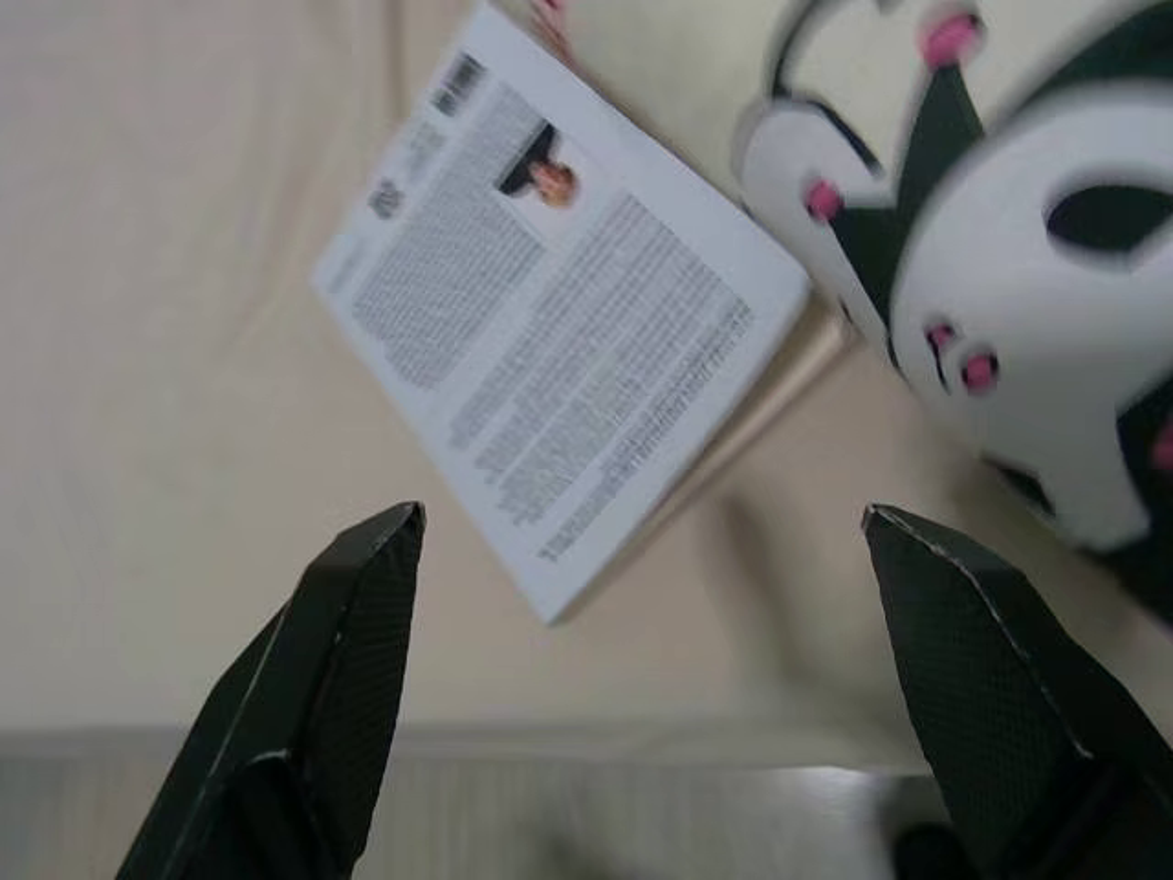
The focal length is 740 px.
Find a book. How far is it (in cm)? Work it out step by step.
Location: (559, 321)
Edge pixels: (418, 434), (662, 146)
Span in the image = √((662 - 418)² + (434 - 146)²) = 377 px
Real span ≈ 12.5 cm
Distance from the camera = focal length · real span / span in the image = 740 · 12.5 / 377 = 24.5 cm
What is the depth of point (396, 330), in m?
0.276
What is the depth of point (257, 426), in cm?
30.7
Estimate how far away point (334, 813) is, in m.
0.072
